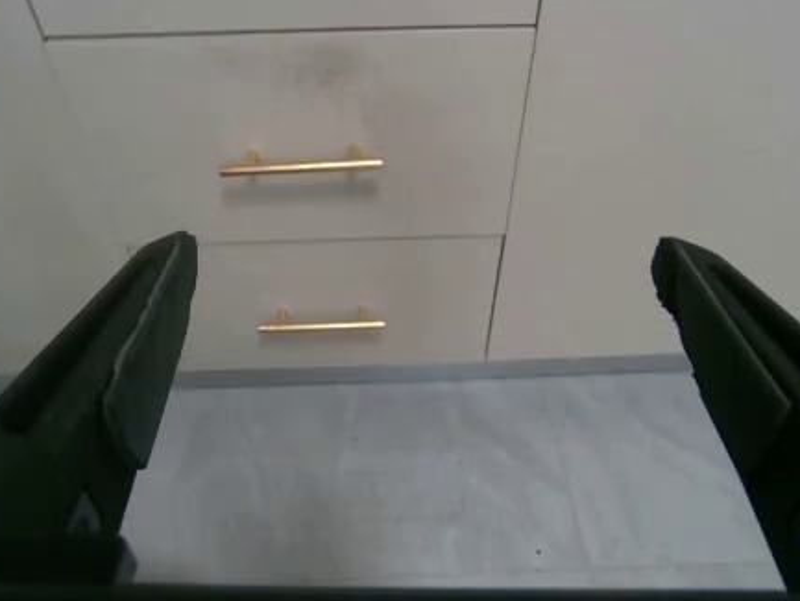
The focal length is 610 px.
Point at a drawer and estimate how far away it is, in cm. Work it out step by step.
Position in the image: (185, 100)
Opposite edges: (90, 142), (518, 131)
Span in the image = √((518 - 90)² + (142 - 131)²) = 428 px
Actual span ≈ 41.0 cm
Depth = focal length × actual span / span in the image = 610 × 41.0 / 428 = 58.4 cm
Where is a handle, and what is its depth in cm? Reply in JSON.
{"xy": [361, 163], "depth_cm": 58.5}
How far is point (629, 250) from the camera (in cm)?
72.1
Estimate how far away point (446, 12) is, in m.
0.501
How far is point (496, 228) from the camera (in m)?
0.683
